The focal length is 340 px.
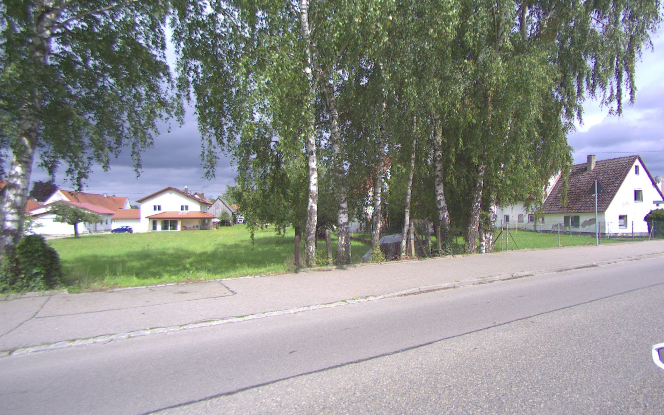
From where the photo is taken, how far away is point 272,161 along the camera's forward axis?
13562 mm

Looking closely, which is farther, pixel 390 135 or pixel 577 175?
pixel 577 175

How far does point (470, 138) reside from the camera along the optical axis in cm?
938

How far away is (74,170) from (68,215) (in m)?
44.5

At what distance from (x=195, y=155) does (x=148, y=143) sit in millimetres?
2416

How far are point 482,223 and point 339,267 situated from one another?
255 inches

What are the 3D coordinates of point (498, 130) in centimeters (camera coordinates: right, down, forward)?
(499, -221, 1031)

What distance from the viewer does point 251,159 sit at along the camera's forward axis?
38.9 feet

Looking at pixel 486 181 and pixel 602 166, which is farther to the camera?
pixel 602 166

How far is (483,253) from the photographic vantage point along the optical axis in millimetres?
11379

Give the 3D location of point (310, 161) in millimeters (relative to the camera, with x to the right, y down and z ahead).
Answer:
(-528, -1119, 8679)

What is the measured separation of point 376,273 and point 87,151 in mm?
6973

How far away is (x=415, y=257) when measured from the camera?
10365mm

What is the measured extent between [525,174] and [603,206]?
28.0 m

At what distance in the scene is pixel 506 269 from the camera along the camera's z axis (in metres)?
8.32

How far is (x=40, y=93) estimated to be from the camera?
6.07m

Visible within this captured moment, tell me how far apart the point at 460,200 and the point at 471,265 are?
432 cm

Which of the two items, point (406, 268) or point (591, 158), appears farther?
point (591, 158)

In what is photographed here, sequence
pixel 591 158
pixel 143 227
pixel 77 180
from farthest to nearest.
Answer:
pixel 143 227 → pixel 591 158 → pixel 77 180

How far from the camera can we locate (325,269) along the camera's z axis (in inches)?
332

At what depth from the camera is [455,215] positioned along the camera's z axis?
13.2 metres

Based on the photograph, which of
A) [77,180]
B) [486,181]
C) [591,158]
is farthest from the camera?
[591,158]

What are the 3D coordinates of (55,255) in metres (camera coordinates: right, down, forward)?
(-5.26, 0.87, 6.57)
